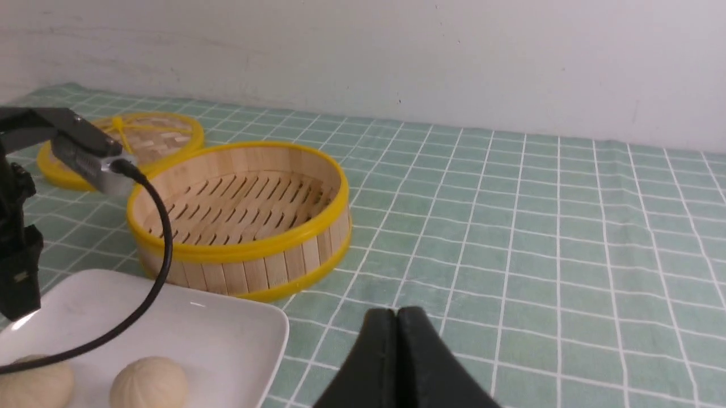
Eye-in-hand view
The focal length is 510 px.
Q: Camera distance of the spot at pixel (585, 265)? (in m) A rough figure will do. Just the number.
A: 0.54
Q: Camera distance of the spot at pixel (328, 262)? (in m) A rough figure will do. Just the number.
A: 0.53
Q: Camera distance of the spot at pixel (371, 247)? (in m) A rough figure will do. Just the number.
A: 0.57
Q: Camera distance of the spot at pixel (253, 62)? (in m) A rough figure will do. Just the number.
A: 0.90
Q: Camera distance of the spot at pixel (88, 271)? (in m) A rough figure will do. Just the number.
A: 0.49
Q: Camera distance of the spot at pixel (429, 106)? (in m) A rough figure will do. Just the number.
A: 0.84
